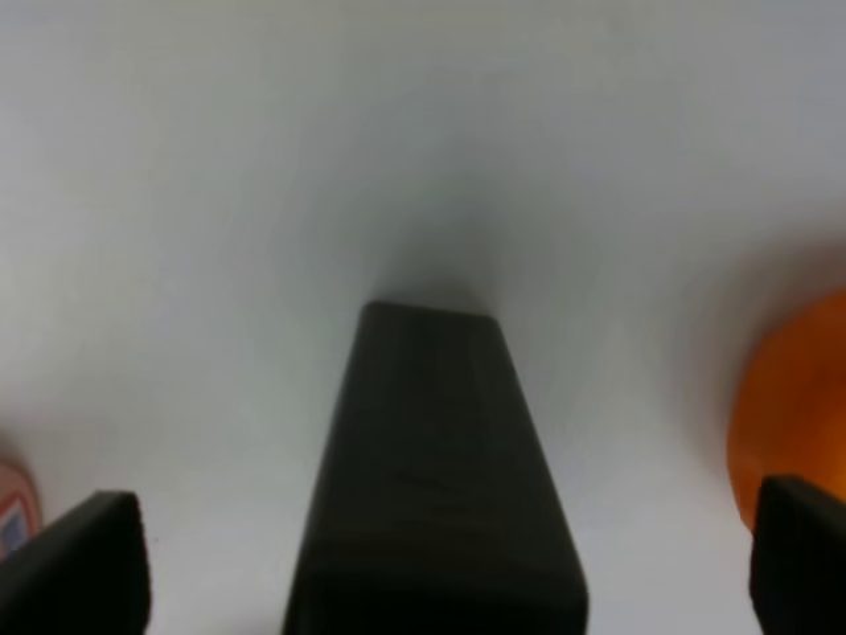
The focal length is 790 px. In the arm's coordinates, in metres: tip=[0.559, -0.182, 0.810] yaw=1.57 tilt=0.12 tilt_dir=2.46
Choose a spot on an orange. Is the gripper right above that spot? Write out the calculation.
Orange: at (792, 397)
Going straight down, the gripper lands at: (414, 355)
Error right in the image ≈ 0.075 m
Error up in the image ≈ 0.001 m
Image right, in the arm's axes = (cos(yaw), sin(yaw)) = (cos(1.57), sin(1.57)) = (0.001, 1.000)
Image up, in the arm's axes = (-sin(yaw), cos(yaw)) = (-1.000, 0.001)
Move = error right × image right + error up × image up = 0.075 × (0.001, 1.000) + 0.001 × (-1.000, 0.001) = (-0.001, 0.075) m
Target = tip + move = (0.559, -0.182) + (-0.001, 0.075) = (0.558, -0.107) m
Distance to move = √((-0.001)² + 0.075²) = 0.075 m
Lined up (within 0.02 m)? 0.075 ≥ 0.02, so no
